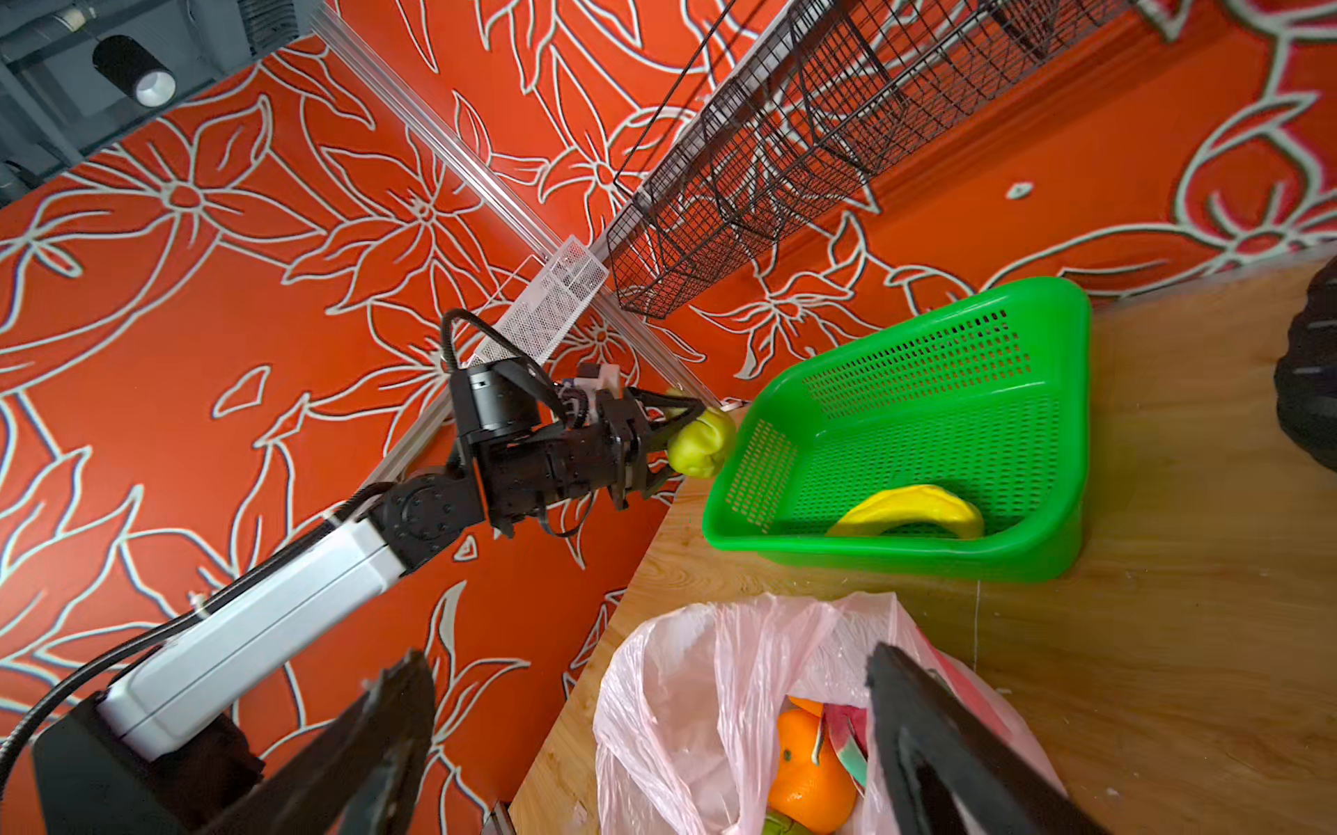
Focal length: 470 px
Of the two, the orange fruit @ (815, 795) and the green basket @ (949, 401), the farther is the green basket.
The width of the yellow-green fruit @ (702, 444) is 72 millimeters.
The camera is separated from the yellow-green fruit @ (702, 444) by 464 millimeters.
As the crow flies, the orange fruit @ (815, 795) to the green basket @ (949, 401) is 380 millimeters.
